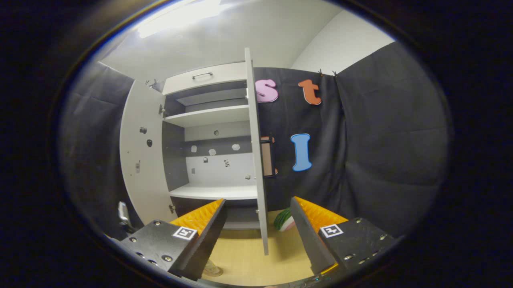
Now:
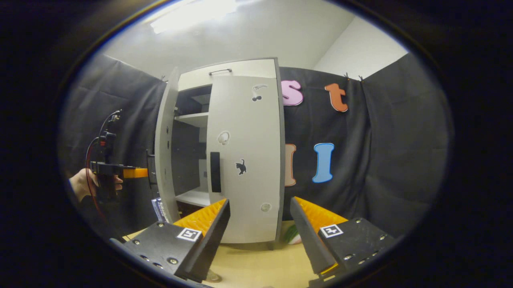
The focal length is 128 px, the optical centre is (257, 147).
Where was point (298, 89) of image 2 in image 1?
[273, 86]
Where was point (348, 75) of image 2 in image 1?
[321, 71]
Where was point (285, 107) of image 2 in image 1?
[261, 104]
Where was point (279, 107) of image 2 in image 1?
[255, 104]
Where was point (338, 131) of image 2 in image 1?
[313, 122]
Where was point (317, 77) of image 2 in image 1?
[291, 74]
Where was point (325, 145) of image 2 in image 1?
[301, 136]
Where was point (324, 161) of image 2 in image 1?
[302, 150]
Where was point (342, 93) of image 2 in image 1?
[315, 87]
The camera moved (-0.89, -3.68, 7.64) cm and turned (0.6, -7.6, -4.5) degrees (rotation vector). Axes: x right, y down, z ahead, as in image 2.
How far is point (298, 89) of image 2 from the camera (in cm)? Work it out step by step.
In image 1: (273, 86)
Lens distortion: too large to triangulate
Depth ≈ 79.4 cm
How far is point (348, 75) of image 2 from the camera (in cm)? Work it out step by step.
In image 1: (321, 71)
Lens distortion: too large to triangulate
Depth ≈ 77.6 cm
